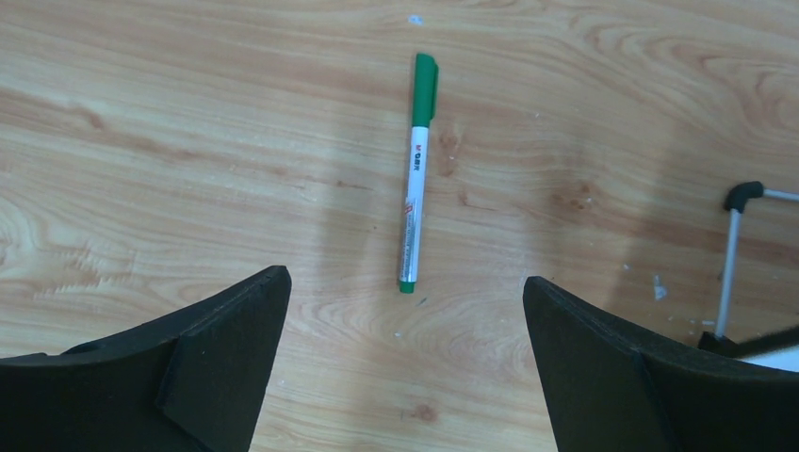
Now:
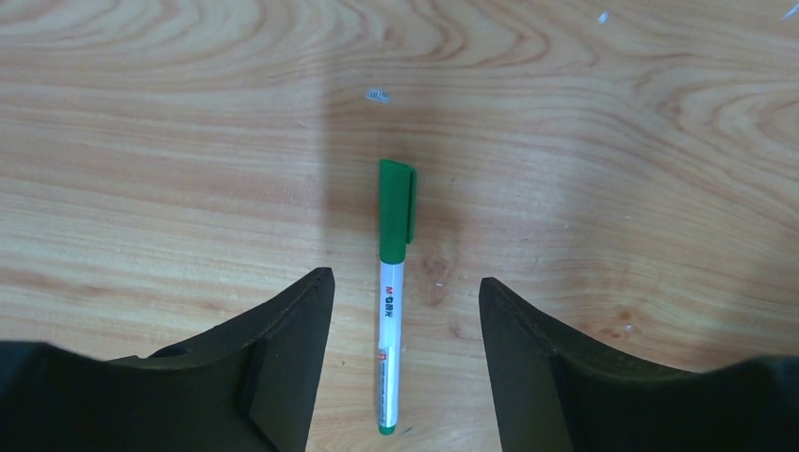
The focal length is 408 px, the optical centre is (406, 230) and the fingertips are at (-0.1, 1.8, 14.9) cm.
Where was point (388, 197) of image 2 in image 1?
[420, 79]
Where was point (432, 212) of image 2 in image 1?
[446, 100]
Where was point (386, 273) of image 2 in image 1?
[417, 134]
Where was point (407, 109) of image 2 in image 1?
[433, 30]
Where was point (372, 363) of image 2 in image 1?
[399, 229]
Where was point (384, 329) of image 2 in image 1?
[413, 183]
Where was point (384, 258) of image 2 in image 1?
[415, 123]
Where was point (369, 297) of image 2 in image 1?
[400, 166]
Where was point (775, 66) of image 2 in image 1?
[647, 17]
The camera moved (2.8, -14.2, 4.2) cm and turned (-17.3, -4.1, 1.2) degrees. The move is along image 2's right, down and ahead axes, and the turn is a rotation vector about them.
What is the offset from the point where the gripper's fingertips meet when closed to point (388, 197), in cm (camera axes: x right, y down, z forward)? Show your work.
In image 1: (420, 79)
Lens distortion: small
With the camera's turn undone = (420, 79) rotated by (17.3, 4.1, -1.2) degrees = (450, -86)
Disparity in y = -86 - 197 = -283 px
Pixels from centre = -86 - 230 = -316 px
Depth = (focal length * move down - pixels from centre * move ahead) / disparity = (408 * (-14.2) - (-316) * 4.2) / (-283) = (-5793.6 - (-1327.2)) / (-283) = -4466.4 / (-283) = 15.8 cm
Right of the camera = (x - centre x) * depth / focal length = (388 - 406) * 15.8 / 408 = -0.7 cm
Down from the camera = (y - centre y) * depth / focal length = (197 - 230) * 15.8 / 408 = -1.3 cm
From the fingertips = (right, down, depth) - fingertips = (-0.7, -1.3, 15.8) - (-0.1, 1.8, 14.9) = (-0.6, -3.1, 0.9) cm
Is that point where the fingertips would close? no
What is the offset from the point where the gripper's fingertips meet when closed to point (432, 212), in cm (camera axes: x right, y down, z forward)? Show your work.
In image 1: (446, 100)
Lens distortion: small
With the camera's turn undone = (446, 100) rotated by (17.3, 4.1, -1.2) degrees = (480, -59)
Disparity in y = -59 - 212 = -271 px
Pixels from centre = -59 - 230 = -289 px
Depth = (focal length * move down - pixels from centre * move ahead) / disparity = (408 * (-14.2) - (-289) * 4.2) / (-271) = (-5793.6 - (-1213.8)) / (-271) = -4579.8 / (-271) = 16.9 cm
Right of the camera = (x - centre x) * depth / focal length = (432 - 406) * 16.9 / 408 = 1.1 cm
Down from the camera = (y - centre y) * depth / focal length = (212 - 230) * 16.9 / 408 = -0.7 cm
From the fingertips = (right, down, depth) - fingertips = (1.1, -0.7, 16.9) - (-0.1, 1.8, 14.9) = (1.2, -2.5, 2.0) cm
Is that point where the fingertips would close? no
